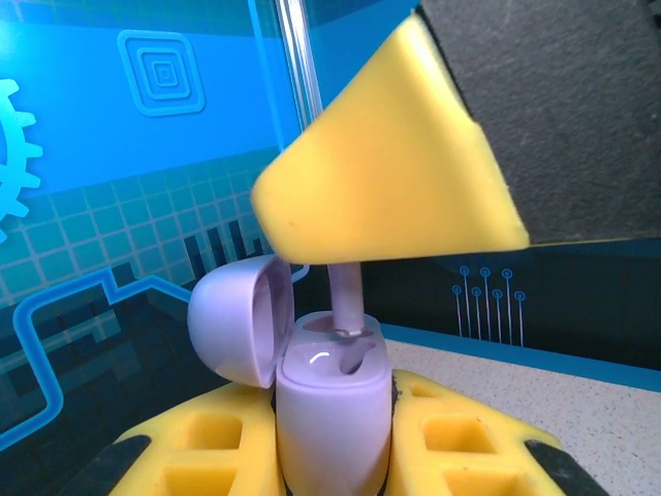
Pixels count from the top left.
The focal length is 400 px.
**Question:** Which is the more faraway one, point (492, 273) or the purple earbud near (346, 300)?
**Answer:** point (492, 273)

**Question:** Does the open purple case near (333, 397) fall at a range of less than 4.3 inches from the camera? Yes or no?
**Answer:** yes

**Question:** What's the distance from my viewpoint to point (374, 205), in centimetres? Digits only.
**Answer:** 6.0

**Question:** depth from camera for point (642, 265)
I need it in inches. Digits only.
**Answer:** 21.5

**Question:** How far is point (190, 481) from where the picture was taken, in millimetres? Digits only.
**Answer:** 62

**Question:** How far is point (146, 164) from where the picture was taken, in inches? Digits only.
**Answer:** 22.3

